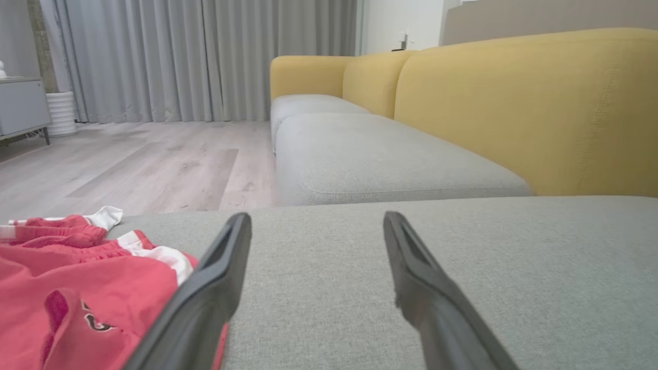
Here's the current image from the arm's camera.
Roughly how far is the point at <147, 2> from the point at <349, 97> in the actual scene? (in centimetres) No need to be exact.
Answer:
roughly 232 centimetres
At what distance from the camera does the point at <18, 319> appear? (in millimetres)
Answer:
roughly 207 millimetres
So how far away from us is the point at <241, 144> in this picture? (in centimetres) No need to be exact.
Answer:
roughly 255 centimetres
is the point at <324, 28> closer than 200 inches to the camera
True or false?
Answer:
true
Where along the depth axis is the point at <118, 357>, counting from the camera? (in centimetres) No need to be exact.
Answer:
roughly 20 centimetres
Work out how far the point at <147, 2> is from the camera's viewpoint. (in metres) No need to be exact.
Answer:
roughly 3.19 metres
